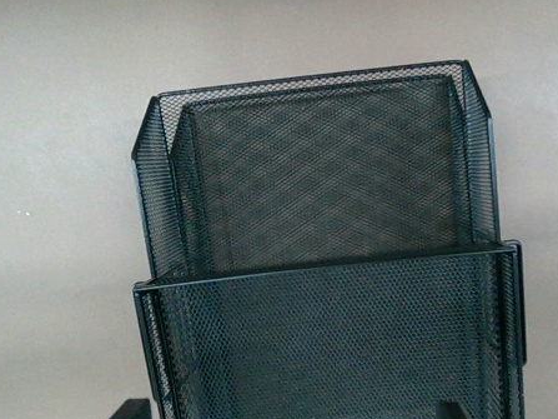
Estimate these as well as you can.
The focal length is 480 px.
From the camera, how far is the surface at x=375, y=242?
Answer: Close to 44.7 cm.
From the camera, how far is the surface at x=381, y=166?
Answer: Close to 44.0 cm.
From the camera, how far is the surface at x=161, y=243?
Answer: Close to 36.6 cm.
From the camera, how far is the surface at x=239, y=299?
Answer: Close to 45.8 cm.
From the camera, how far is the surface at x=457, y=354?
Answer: Close to 43.9 cm.
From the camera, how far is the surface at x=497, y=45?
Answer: Close to 42.0 cm.
